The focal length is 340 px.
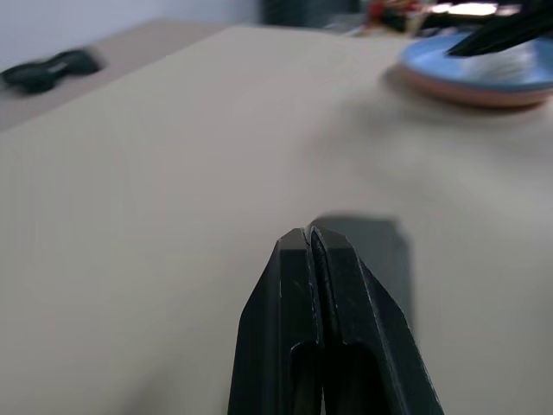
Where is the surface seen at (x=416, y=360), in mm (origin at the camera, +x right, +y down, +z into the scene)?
(23, 25, 57)

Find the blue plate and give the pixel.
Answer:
(434, 60)

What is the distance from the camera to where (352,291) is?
0.215 feet

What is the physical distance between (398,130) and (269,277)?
296mm

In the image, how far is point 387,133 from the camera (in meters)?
0.324

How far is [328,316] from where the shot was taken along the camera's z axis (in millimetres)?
62

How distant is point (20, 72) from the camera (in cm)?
43.3

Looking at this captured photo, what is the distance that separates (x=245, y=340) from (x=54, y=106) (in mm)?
474

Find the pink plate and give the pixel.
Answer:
[467, 90]

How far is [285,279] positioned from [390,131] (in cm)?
29.3

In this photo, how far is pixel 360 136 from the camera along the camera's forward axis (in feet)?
1.060

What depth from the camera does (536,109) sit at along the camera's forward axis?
353mm

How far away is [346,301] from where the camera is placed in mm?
64

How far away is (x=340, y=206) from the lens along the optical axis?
24.8cm

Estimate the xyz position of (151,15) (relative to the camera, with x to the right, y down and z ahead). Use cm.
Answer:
(-27.7, -43.2, 75.0)
